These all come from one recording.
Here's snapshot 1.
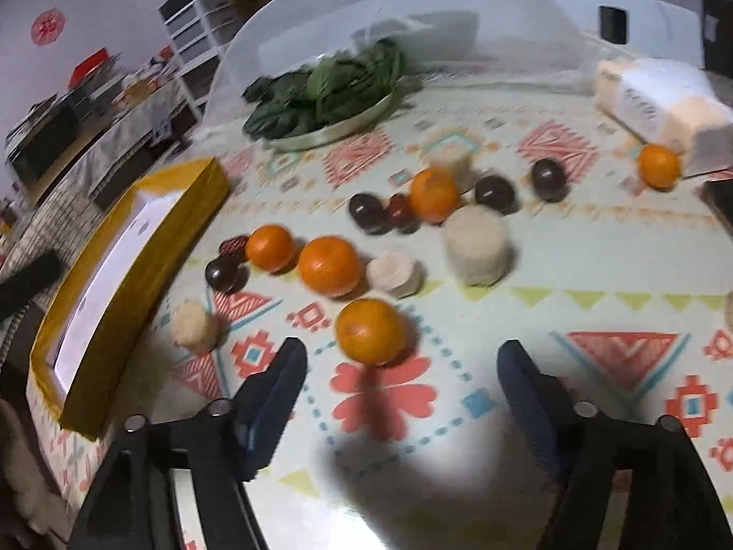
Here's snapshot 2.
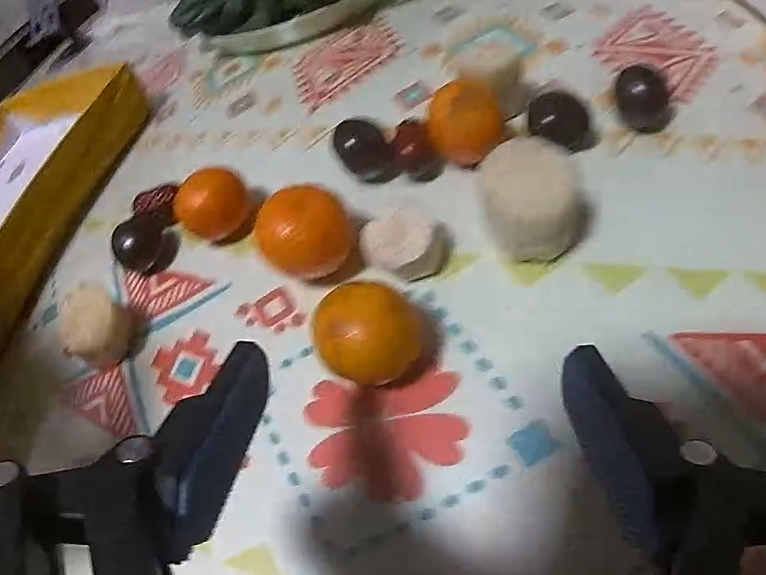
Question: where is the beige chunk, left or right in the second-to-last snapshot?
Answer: Left.

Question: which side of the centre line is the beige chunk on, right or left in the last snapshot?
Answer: Left.

